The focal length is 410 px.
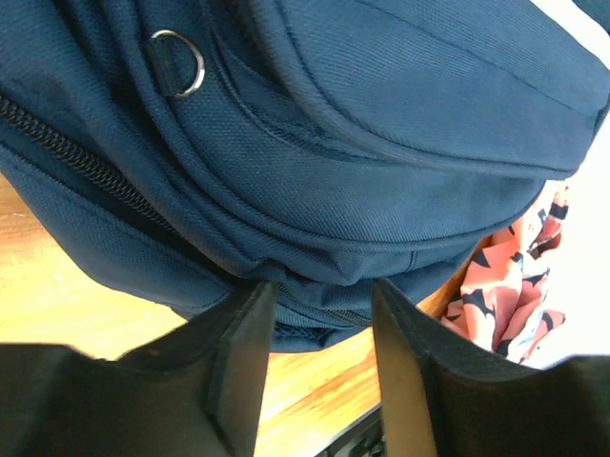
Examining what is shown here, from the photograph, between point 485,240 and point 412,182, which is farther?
point 485,240

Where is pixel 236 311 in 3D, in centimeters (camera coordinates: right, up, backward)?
(-1.7, -2.1, -10.3)

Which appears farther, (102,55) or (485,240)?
(485,240)

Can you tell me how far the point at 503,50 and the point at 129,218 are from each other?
0.119 m

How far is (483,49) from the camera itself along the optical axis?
0.113 meters

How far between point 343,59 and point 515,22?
0.066 meters

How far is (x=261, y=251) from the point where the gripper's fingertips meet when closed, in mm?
35

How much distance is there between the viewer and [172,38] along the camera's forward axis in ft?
0.280

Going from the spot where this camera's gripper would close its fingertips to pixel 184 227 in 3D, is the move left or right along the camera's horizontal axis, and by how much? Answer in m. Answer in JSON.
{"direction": "left", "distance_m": 0.038}

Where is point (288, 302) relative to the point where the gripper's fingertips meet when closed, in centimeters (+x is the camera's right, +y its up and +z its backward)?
(-1.2, -0.7, -0.5)

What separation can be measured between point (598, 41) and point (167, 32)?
0.163 m

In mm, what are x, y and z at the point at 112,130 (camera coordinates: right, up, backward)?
(-42, 22, -93)

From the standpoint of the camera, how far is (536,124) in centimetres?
14.5

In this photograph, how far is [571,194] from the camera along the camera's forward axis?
0.530m

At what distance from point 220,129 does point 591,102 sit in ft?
0.554

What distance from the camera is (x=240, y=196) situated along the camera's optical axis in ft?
0.354

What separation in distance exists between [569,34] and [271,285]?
0.437 ft

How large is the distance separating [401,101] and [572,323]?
0.617m

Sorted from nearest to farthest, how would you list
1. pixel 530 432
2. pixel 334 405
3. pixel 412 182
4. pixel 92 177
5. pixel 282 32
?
pixel 530 432
pixel 282 32
pixel 92 177
pixel 412 182
pixel 334 405

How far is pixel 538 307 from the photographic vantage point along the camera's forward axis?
17.57 inches

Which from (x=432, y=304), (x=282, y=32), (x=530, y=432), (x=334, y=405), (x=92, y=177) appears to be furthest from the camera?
(x=432, y=304)

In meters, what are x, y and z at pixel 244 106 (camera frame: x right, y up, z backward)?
(-0.014, 0.028, -0.095)

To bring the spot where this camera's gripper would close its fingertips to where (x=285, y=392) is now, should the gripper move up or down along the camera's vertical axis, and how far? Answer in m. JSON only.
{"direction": "down", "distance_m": 0.100}

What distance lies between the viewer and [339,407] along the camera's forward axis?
36.4cm

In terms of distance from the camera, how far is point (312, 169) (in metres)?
0.108

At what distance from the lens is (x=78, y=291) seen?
0.567ft

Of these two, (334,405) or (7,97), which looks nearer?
(7,97)
